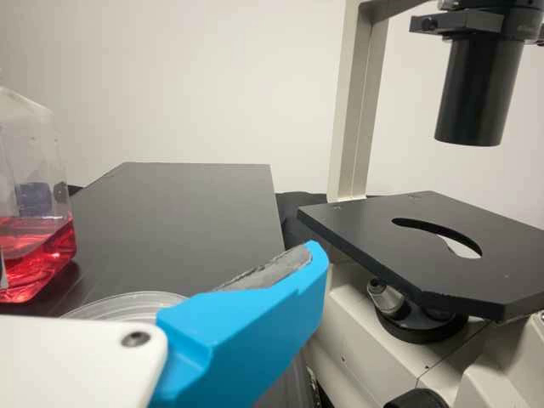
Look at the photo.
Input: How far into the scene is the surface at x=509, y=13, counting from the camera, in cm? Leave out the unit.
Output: 23.5
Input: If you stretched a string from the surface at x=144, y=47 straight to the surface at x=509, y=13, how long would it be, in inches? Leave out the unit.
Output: 33.0
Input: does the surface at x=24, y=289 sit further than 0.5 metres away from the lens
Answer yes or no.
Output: no
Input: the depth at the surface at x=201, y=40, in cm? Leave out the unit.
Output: 89.2
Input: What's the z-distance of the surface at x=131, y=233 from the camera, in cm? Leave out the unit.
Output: 35.3
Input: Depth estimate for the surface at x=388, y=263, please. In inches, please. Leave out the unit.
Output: 10.2
